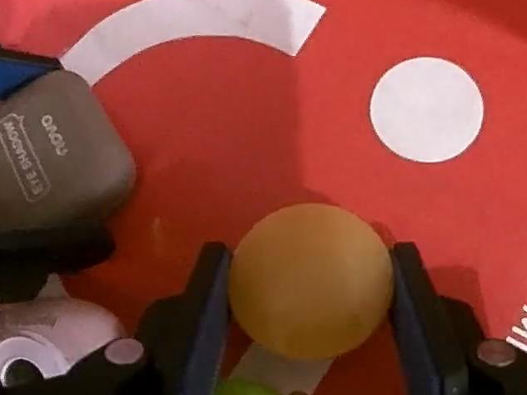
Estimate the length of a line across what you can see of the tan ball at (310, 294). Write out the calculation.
True span ≈ 3.6 cm
Opposite edges: (310, 202), (310, 360)
Span in pixels = 360 − 202 = 158 px
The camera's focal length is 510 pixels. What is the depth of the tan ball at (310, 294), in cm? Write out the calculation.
Distance = focal length × true span ÷ span in pixels = 510 × 3.6 ÷ 158 = 11.6 cm
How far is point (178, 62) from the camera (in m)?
0.157
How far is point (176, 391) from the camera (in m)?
0.072
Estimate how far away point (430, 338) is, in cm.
8.3
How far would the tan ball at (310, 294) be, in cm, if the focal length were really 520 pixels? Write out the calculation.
Distance = focal length × true span ÷ span in pixels = 520 × 3.6 ÷ 158 = 11.8 cm
